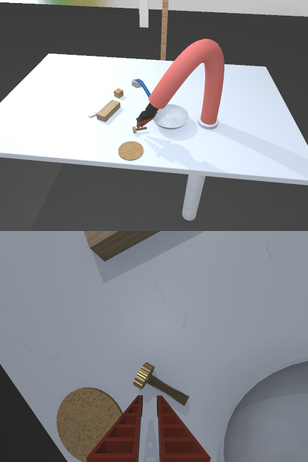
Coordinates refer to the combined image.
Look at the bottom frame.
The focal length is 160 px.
Input: does the surface at column 280, row 281 exceed 30 centimetres in distance from the camera
Output: no
Input: How far does the coaster at column 85, row 420 lie from the point of view of this shot in centimeters? Number only.
Output: 21.3
Input: how far away is the bolt at column 157, row 384 from the coaster at column 85, row 420
(Unit: centimeters) Number only.
Output: 11.4
Input: Compared to the bolt at column 157, row 384, how much farther from the lens is the surface at column 42, row 315 in centimeters? Number only.
Output: 5.4
